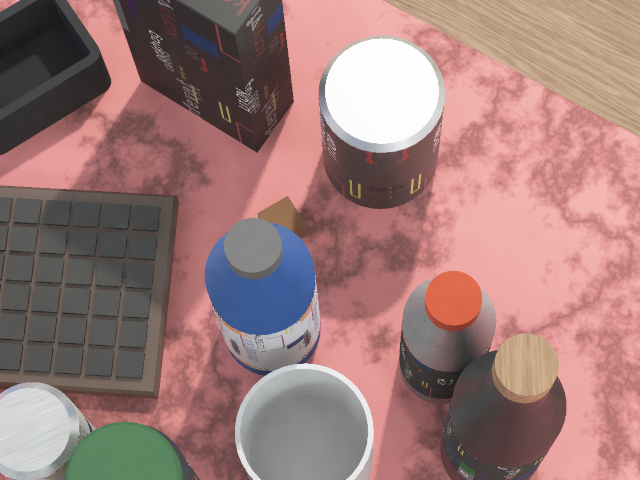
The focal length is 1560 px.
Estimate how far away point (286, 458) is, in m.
0.95
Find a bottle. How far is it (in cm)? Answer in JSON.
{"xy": [264, 295], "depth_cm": 83.2}
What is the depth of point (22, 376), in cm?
95.7
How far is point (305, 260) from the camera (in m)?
0.85
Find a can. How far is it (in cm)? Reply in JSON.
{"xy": [381, 120], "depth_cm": 89.8}
